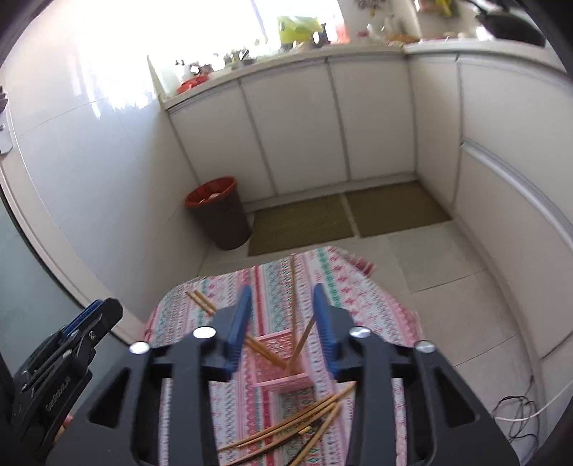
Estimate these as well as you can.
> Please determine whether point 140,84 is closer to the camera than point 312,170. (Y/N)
Y
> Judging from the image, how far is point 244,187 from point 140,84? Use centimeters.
79.0
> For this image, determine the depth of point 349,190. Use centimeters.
117.3
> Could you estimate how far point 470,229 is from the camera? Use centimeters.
64.7
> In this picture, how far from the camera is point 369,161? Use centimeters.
104.1
